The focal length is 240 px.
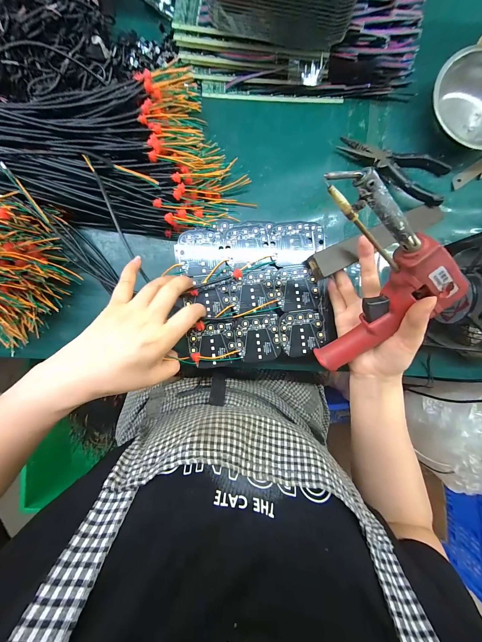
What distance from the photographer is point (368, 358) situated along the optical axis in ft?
0.91

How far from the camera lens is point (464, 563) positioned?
771 millimetres

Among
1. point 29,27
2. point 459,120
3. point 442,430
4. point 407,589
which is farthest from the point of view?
point 442,430

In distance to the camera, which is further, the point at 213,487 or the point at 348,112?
the point at 348,112

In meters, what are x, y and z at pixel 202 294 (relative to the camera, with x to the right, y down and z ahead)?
(-0.046, -0.031, 0.285)

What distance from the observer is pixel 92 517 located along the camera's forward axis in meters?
0.16

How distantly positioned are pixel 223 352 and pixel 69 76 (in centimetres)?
38.9

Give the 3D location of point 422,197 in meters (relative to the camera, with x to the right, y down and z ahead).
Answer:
(0.236, -0.160, 0.314)

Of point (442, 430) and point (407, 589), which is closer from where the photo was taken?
point (407, 589)

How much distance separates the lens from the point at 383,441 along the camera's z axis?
290 millimetres

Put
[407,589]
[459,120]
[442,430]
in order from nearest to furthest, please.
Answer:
[407,589]
[459,120]
[442,430]

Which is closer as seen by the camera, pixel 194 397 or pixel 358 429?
pixel 358 429

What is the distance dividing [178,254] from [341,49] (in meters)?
0.32

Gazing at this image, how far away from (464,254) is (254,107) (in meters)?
0.33

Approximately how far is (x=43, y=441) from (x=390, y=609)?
3.439 ft

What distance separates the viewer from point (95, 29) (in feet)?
0.98

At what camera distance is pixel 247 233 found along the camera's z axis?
29.0 cm

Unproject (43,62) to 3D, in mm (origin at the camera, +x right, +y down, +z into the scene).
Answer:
(-243, -319, 298)

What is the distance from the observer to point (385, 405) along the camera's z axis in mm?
284

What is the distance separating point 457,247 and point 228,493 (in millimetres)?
335

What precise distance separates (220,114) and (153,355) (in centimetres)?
33.9

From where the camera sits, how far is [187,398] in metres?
0.37

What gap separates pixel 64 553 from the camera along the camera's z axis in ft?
0.46
